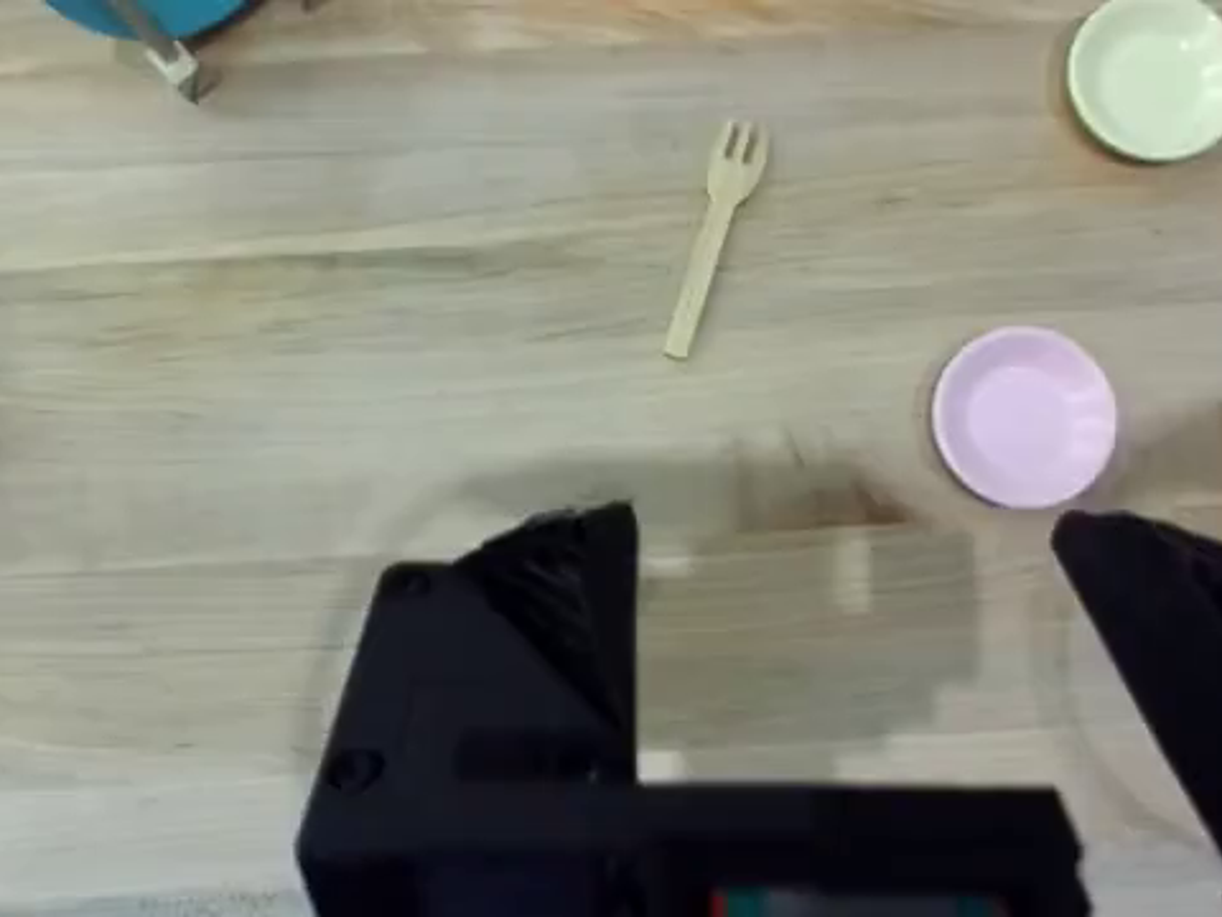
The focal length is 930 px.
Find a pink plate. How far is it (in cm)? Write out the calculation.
Position in the image: (1027, 413)
Edges: (930, 417), (1116, 417)
Size in the image = 1116 - 930 = 186 px
Real size ≈ 8.2 cm
Distance from the camera = focal length × real size / size in the image = 930 × 8.2 / 186 = 41.0 cm
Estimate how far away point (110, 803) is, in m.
0.396
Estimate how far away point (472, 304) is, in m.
0.416
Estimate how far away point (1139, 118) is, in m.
0.421
